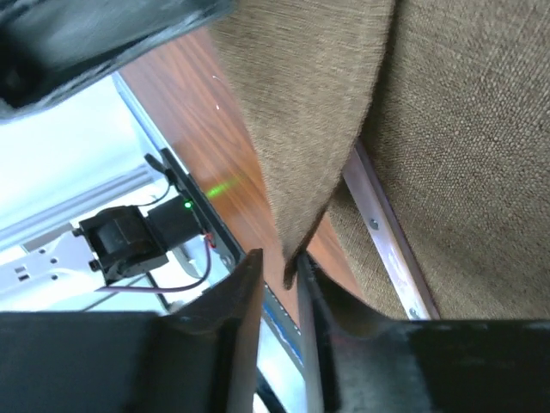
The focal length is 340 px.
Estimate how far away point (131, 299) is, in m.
2.457
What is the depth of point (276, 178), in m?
0.142
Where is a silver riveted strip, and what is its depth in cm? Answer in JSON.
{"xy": [386, 233], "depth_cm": 14.1}
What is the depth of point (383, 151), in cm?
12.6
